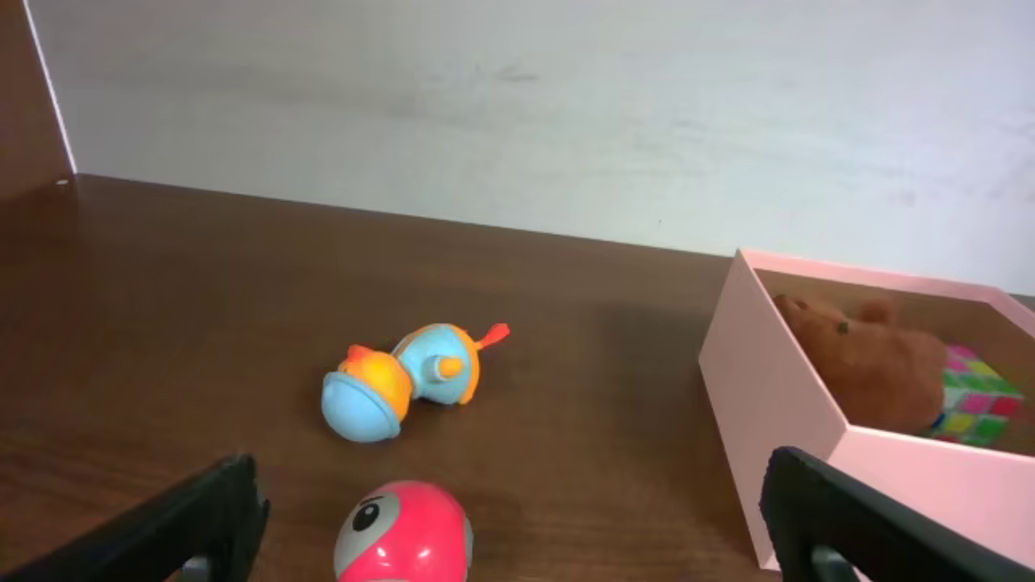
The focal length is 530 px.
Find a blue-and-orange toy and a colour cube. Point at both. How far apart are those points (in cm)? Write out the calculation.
Blue-and-orange toy: at (429, 371), depth ~ 33.0 cm
Colour cube: at (982, 398), depth ~ 34.1 cm
Gap in the image plane ~ 36.1 cm
Depth gap = 34.1 - 33.0 = 1.1 cm
Straight-line distance = sqrt(gap in the image plane**2 + depth gap**2) = sqrt(36.1**2 + 1.1**2) = 36.1 cm
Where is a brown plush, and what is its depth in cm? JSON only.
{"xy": [878, 361], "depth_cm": 32.4}
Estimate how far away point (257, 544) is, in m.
0.094
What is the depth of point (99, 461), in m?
0.288
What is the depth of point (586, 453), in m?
0.335
